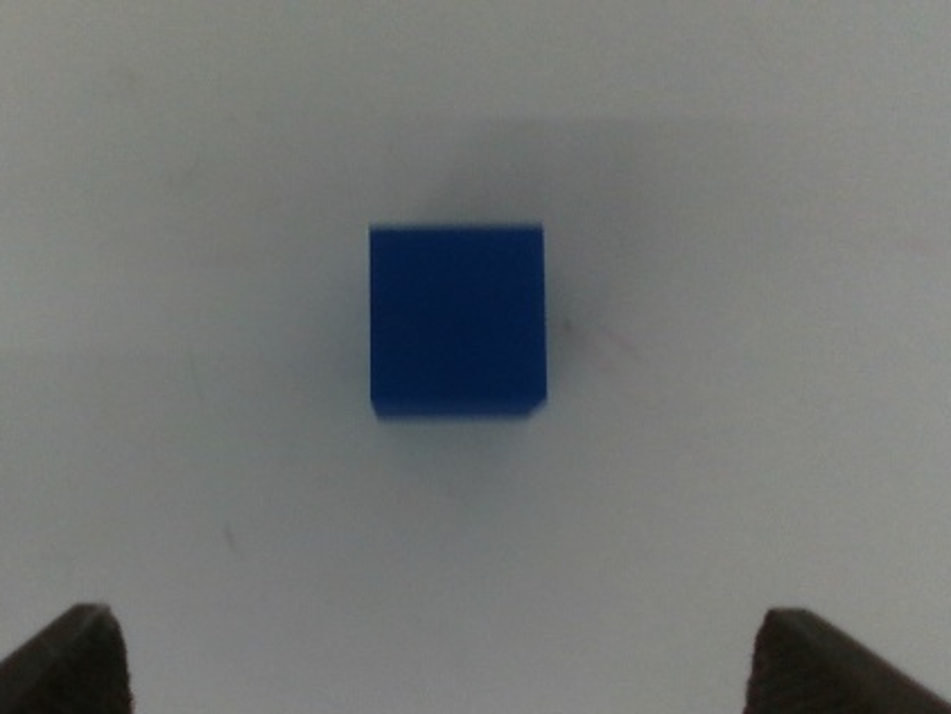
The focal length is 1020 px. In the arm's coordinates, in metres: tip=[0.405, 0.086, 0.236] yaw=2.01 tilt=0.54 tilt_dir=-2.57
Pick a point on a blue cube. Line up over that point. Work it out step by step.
Blue cube: at (459, 319)
Where the gripper would land: (454, 620)
Offset right in the image ≈ 0.002 m
Offset up in the image ≈ 0.086 m
Image right, in the arm's axes = (cos(yaw), sin(yaw)) = (cos(2.01), sin(2.01)) = (-0.425, 0.905)
Image up, in the arm's axes = (-sin(yaw), cos(yaw)) = (-0.905, -0.425)
Move = offset right × image right + offset up × image up = 0.002 × (-0.425, 0.905) + 0.086 × (-0.905, -0.425) = (-0.079, -0.035) m
New position = tip + move = (0.405, 0.086) + (-0.079, -0.035) = (0.326, 0.051) m
Distance to move = √((-0.079)² + (-0.035)²) = 0.086 m
Lined up already (within 0.02 m)? 0.086 ≥ 0.02, so no
